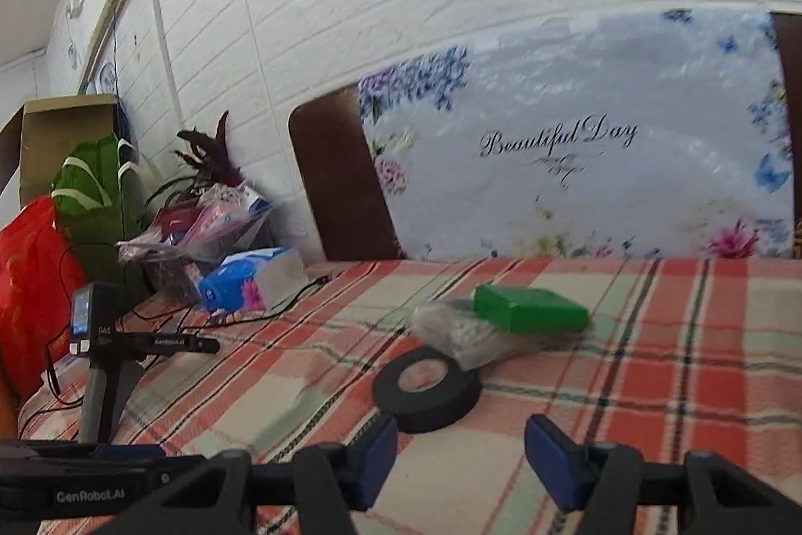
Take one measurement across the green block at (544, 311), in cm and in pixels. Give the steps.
True span ≈ 8.2 cm
Opposite edges: (473, 307), (588, 314)
Apparent span = √((588 − 473)² + (314 − 307)²) = 115 px
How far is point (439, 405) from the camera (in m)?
0.272
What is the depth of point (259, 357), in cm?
41.8
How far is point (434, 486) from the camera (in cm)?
23.4
